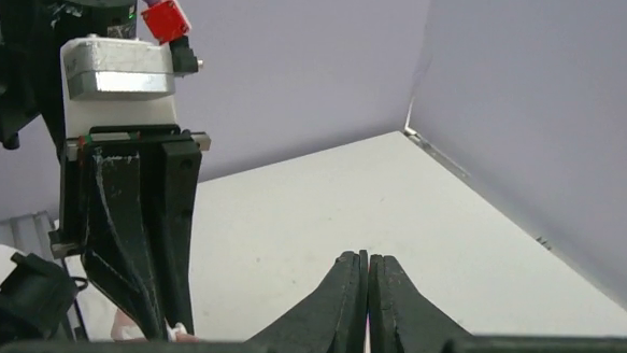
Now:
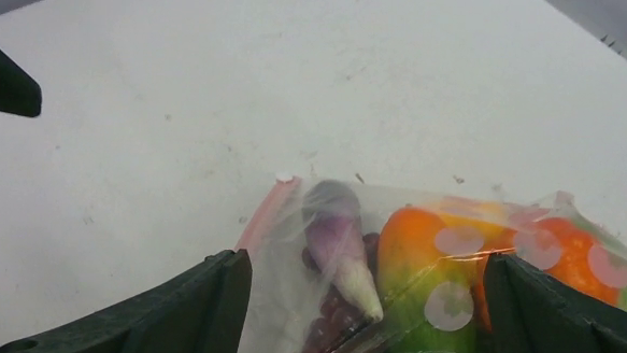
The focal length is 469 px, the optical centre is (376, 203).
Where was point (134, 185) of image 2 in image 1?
[235, 296]
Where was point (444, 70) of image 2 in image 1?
[432, 248]
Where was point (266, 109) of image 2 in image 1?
[318, 260]
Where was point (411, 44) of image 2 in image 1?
[412, 231]
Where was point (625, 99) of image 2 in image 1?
[549, 277]
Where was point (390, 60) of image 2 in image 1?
[398, 239]
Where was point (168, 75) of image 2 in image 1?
[260, 235]
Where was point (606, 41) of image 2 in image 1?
[540, 240]
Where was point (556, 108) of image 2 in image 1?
[502, 278]
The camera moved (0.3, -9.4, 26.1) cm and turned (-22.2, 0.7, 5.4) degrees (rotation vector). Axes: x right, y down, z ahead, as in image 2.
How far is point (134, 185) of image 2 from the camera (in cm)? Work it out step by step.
Match in image 1: (235, 296)
Lens distortion: small
Without the rotation = (235, 296) rotated by (22.2, -0.7, -5.4) degrees = (230, 126)
Parallax in x = 230 - 134 = 96 px
Pixels from centre = 230 - 376 = -146 px
Depth = (focal length * move right - pixels from centre * move ahead) / parallax = (469 * 0.3 - (-146) * 26.1) / 96 = (140.7 - (-3810.6)) / 96 = 3951.3 / 96 = 41.2 cm
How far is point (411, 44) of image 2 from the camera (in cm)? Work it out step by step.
Match in image 1: (412, 231)
Lens distortion: small
Without the rotation = (412, 231) rotated by (22.2, -0.7, -5.4) degrees = (402, 40)
Parallax in x = 402 - 411 = -9 px, too small to triangulate
Depth by eye: about 52.3 cm
